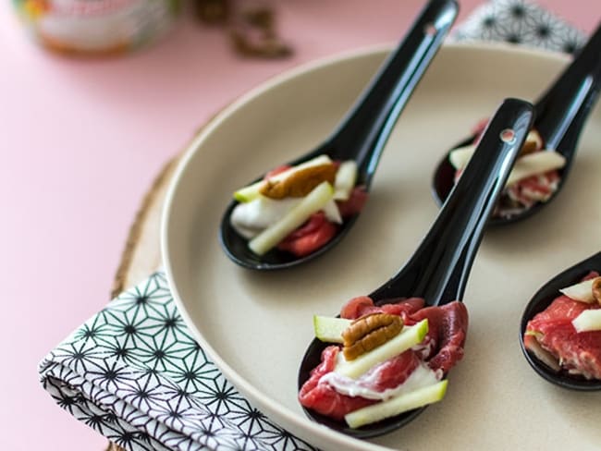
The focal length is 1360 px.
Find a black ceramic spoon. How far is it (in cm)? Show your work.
Position in the image: (446, 240)
Endpoints: (335, 429), (529, 104)
Size in the image = √((529 - 335)² + (429 - 104)²) = 378 px
Real size ≈ 11.4 cm
Depth = focal length · real size / size in the image = 1360 · 11.4 / 378 = 41.0 cm
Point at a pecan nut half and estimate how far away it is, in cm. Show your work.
Position in the image: (300, 182)
Endpoints: (261, 193), (337, 169)
Size in the image = √((337 - 261)² + (193 - 169)²) = 80 px
Real size ≈ 2.5 cm
Depth = focal length · real size / size in the image = 1360 · 2.5 / 80 = 42.5 cm
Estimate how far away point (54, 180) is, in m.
0.519
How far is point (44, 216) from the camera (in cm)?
50.1
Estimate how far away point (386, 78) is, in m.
0.465
